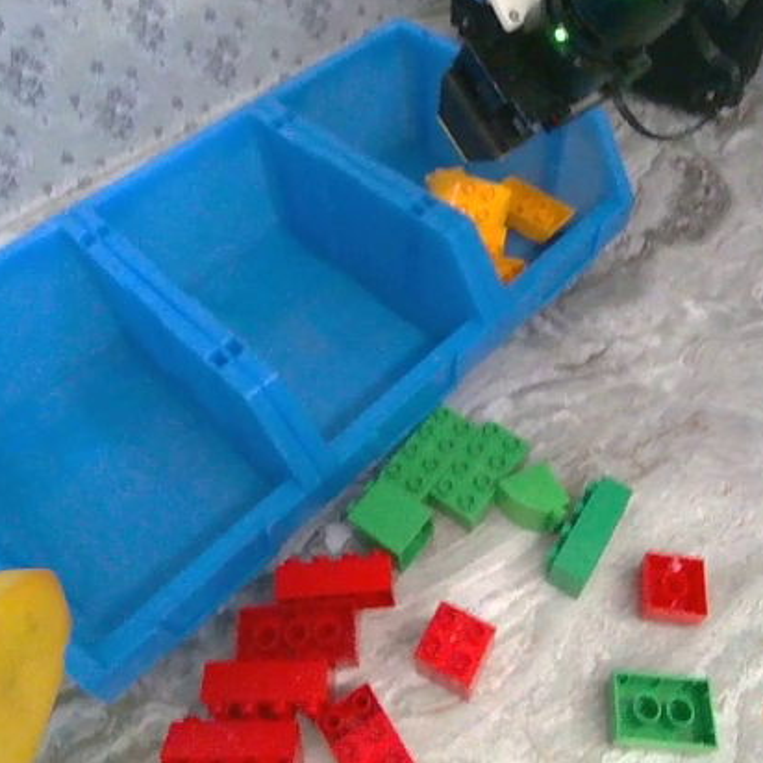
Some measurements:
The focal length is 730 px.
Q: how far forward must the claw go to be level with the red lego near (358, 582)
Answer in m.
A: ~0.225 meters
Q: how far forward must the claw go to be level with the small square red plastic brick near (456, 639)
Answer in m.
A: ~0.193 meters
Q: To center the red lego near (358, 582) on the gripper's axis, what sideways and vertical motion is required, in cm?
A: 3.4 centimeters left, 21.6 centimeters down
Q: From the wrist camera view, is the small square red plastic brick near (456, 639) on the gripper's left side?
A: No
